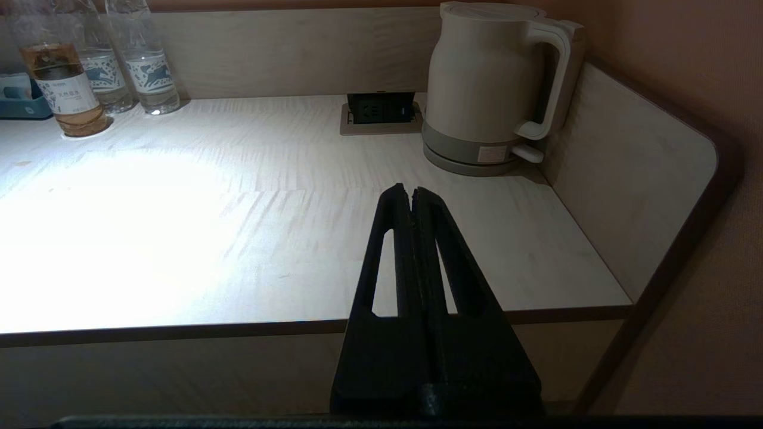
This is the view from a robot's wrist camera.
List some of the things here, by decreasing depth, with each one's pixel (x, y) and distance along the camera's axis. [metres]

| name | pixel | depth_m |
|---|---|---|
| teal tray | [38, 108] | 0.651 |
| black power outlet | [381, 107] | 0.638 |
| clear plastic water bottle | [92, 42] | 0.623 |
| clear plastic water bottle | [136, 38] | 0.607 |
| brown tea bottle | [46, 48] | 0.550 |
| beige electric kettle | [486, 70] | 0.428 |

